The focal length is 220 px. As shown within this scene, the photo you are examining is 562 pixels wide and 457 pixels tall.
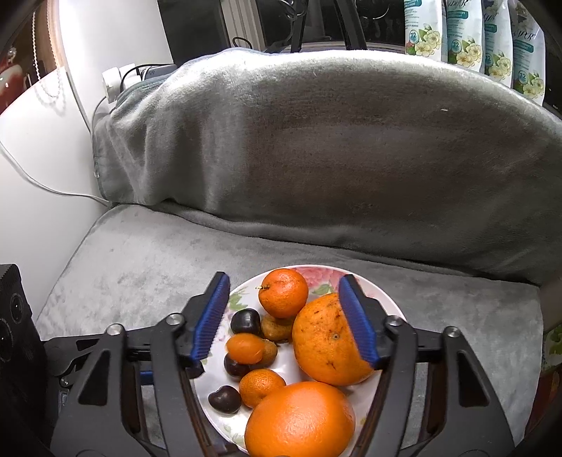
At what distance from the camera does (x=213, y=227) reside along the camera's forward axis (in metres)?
0.306

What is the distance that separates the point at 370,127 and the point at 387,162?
30 mm

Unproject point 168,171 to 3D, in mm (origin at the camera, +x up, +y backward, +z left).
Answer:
(67, -254, 151)

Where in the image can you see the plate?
(382,299)

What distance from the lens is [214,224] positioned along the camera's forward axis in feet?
0.996

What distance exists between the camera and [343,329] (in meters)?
0.122

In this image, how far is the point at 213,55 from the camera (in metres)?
0.174

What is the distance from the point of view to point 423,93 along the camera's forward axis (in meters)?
0.099

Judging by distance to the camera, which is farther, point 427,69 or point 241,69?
point 241,69

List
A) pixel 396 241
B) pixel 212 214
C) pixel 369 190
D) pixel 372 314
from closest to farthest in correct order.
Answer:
pixel 372 314 < pixel 369 190 < pixel 396 241 < pixel 212 214

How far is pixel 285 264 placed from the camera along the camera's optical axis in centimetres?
23.7

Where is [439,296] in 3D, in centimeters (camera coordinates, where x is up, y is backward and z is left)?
(-7.8, -17.1, -16.3)

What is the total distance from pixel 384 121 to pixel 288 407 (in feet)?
0.616

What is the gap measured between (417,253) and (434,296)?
5.1 centimetres

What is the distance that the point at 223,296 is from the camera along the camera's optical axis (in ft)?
0.336

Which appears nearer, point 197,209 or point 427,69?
point 427,69

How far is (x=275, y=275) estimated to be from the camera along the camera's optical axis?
171 mm

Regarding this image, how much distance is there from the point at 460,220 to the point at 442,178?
5.0cm
